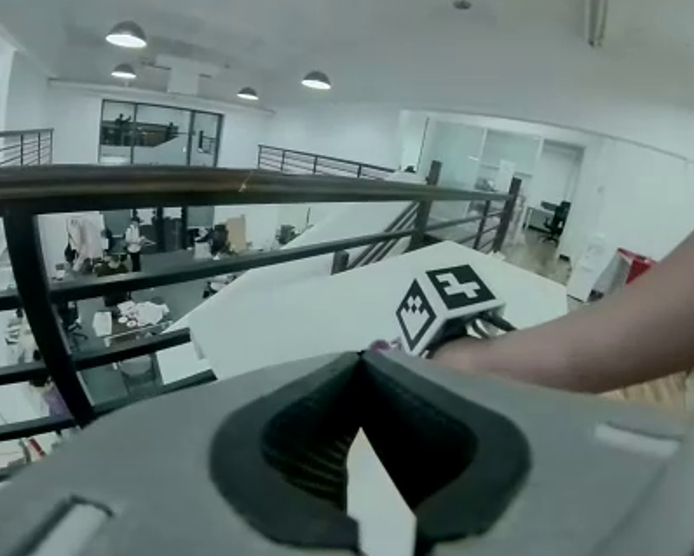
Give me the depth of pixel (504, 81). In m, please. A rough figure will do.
It's roughly 2.86 m from the lens.
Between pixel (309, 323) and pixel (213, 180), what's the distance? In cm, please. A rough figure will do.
About 35 cm, straight-line.
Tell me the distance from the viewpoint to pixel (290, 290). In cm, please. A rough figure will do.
About 63 cm from the camera.
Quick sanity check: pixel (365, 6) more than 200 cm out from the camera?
Yes
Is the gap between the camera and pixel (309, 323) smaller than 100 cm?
Yes
